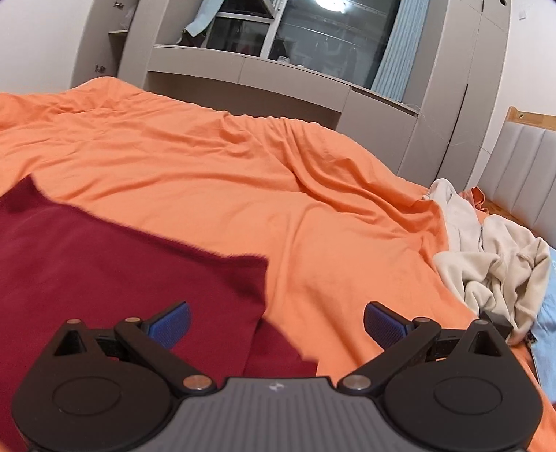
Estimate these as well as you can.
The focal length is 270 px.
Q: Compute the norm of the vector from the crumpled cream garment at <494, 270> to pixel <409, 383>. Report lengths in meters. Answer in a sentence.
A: The crumpled cream garment at <494, 270> and pixel <409, 383> are 0.515 m apart.
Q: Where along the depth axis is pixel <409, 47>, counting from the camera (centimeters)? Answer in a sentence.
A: Pixel <409, 47> is at a depth of 165.6 cm.
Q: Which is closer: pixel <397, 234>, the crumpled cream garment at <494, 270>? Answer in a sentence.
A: Between pixel <397, 234> and the crumpled cream garment at <494, 270>, the one more in the foreground is the crumpled cream garment at <494, 270>.
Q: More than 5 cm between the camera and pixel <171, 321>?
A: yes
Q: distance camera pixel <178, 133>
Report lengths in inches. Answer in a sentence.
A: Pixel <178, 133> sits 30.2 in from the camera.
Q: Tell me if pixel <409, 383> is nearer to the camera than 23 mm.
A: no
